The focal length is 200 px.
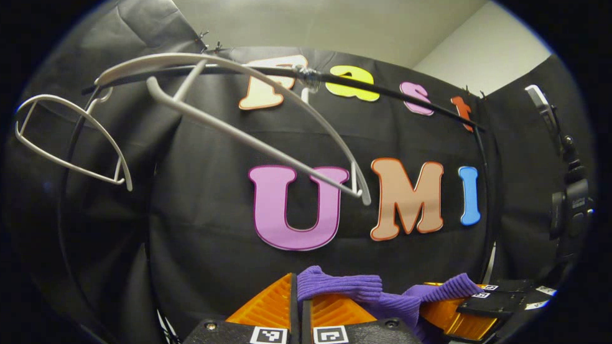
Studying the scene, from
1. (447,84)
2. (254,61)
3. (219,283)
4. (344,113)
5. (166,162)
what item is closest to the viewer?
(219,283)

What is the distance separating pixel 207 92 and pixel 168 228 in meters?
0.578

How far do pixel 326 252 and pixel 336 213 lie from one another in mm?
127

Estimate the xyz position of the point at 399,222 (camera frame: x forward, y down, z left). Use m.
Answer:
(0.534, 0.169, -0.284)

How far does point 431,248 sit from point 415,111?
60.7cm

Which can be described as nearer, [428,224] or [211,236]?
[211,236]

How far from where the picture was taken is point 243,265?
1.519 ft

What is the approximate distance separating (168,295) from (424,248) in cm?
82.4

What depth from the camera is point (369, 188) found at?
0.557 metres

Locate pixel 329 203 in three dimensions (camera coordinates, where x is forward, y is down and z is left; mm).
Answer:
(547, 98, -68)

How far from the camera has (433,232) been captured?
0.539 m

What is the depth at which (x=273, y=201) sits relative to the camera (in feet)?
1.775

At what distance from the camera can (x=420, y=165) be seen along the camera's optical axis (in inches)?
23.58

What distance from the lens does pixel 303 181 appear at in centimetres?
56.7

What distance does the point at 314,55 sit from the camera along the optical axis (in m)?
0.792

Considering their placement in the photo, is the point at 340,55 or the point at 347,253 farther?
the point at 340,55

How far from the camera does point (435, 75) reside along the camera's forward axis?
1435 mm

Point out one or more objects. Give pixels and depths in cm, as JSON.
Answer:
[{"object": "thin black rail", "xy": [387, 92], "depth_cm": 28.2}]
